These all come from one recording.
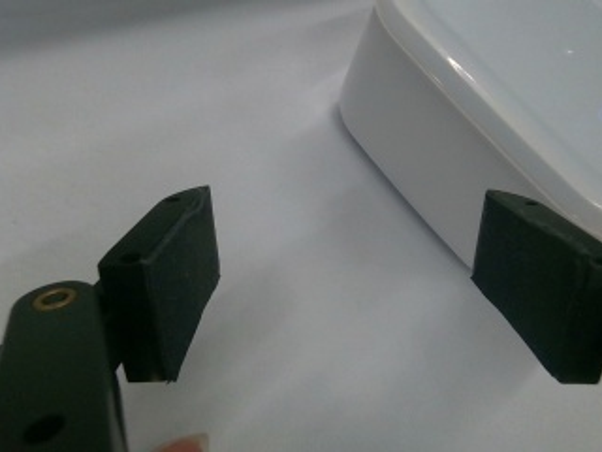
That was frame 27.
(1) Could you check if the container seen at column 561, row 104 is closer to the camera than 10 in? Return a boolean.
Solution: True
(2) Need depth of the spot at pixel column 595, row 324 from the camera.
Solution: 2.8 in.
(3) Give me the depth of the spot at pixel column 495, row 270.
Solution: 3.7 in.
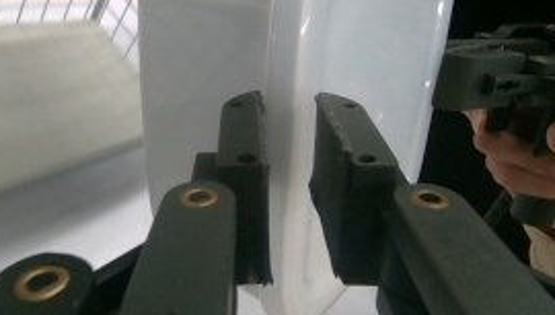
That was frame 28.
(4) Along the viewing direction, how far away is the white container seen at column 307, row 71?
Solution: 4.6 in.
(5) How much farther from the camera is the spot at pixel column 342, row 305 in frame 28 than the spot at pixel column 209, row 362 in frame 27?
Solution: 13.5 in.
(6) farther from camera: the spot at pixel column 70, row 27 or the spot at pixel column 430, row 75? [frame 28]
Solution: The spot at pixel column 70, row 27.
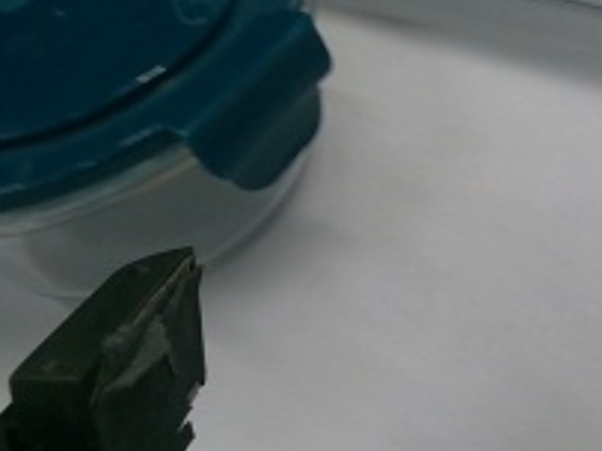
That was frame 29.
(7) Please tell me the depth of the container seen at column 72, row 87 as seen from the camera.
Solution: 7.0 in.
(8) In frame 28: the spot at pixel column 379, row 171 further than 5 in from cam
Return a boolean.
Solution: False
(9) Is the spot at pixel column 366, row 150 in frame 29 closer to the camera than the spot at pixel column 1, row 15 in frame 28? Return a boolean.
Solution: True
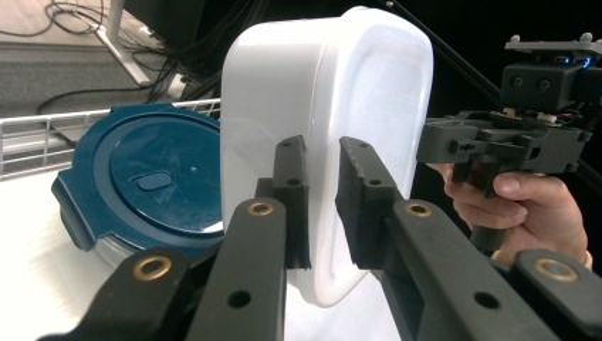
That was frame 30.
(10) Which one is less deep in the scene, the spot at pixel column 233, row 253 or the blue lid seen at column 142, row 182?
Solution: The spot at pixel column 233, row 253.
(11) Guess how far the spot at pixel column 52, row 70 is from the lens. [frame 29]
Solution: 7.3 in.
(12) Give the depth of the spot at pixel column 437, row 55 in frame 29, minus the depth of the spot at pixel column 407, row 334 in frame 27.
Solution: 4.5 in.
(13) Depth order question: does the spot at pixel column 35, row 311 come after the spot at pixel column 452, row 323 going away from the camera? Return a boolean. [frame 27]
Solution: False
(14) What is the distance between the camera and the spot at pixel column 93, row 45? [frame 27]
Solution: 6.7 in.
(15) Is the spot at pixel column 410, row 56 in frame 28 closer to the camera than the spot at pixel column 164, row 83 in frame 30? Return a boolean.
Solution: True
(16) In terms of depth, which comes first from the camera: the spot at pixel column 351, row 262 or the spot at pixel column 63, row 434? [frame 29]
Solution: The spot at pixel column 63, row 434.
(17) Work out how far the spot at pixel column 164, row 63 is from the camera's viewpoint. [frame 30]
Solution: 69.9 in.
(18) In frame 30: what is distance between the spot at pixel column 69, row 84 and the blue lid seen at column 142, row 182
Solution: 59.1 in.
